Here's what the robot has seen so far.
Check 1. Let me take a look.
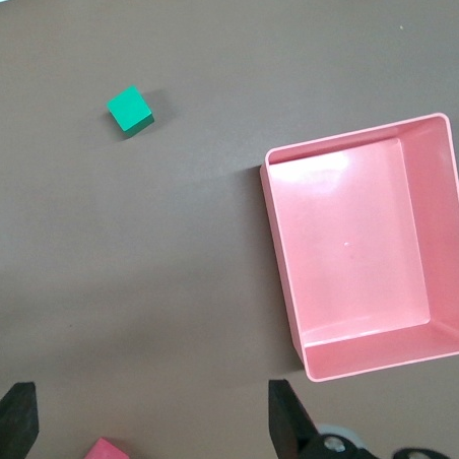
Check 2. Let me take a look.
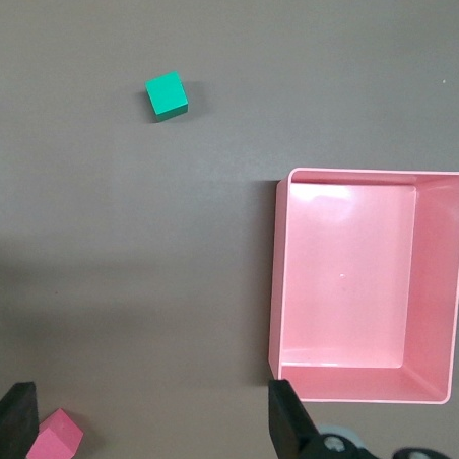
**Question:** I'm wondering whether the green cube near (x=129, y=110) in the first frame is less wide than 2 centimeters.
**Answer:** No

